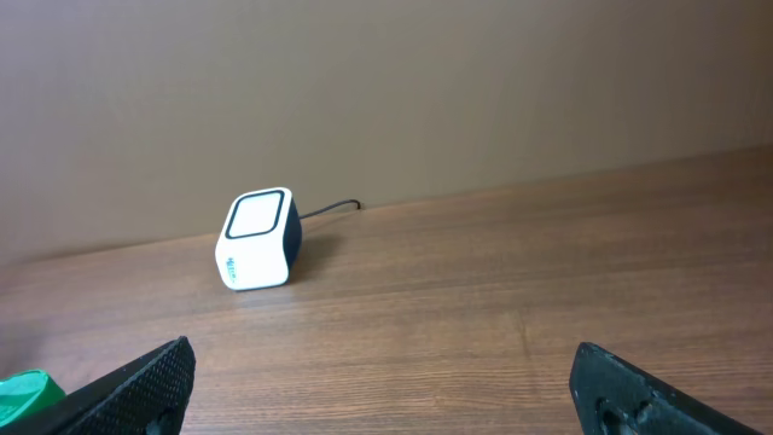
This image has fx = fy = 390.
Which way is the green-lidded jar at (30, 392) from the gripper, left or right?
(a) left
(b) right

(a)

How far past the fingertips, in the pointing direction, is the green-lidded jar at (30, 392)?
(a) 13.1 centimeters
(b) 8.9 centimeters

(a)

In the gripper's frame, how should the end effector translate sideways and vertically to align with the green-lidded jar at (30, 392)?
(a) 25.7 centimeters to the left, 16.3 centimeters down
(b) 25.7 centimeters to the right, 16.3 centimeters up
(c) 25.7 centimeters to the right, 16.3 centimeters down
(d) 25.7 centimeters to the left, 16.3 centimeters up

(a)

